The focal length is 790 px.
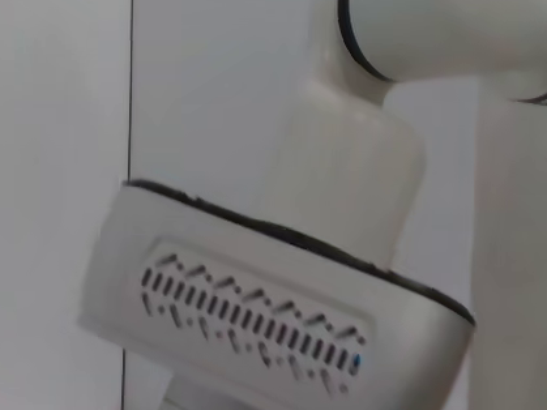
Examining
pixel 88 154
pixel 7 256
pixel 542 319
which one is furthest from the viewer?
pixel 542 319

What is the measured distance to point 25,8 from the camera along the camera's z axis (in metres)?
0.72

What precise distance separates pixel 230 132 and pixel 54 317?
0.29m

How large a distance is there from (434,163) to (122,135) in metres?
0.35

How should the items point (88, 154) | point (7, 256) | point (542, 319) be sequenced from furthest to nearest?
point (542, 319), point (88, 154), point (7, 256)

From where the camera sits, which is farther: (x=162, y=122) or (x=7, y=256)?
(x=162, y=122)

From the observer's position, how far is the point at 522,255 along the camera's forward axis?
6.252 feet

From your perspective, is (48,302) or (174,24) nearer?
(48,302)

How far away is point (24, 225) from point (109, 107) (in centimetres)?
20.5

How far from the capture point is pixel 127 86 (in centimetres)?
92.3

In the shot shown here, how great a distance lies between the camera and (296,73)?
2.942 ft

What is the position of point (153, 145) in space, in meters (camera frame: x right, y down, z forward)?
(-0.141, -0.070, 0.927)

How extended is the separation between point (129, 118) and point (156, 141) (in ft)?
0.14

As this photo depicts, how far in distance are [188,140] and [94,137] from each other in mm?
116

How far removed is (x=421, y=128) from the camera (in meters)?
0.88

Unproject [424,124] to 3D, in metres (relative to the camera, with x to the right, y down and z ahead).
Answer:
(0.166, -0.088, 0.875)

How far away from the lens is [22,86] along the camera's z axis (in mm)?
721

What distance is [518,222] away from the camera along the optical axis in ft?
6.26

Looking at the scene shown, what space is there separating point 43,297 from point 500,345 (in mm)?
1387

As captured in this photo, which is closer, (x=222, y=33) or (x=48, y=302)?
(x=48, y=302)

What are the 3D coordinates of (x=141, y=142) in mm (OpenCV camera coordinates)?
(-155, -73, 929)

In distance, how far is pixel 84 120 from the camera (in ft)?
2.71

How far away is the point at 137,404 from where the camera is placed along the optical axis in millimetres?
926
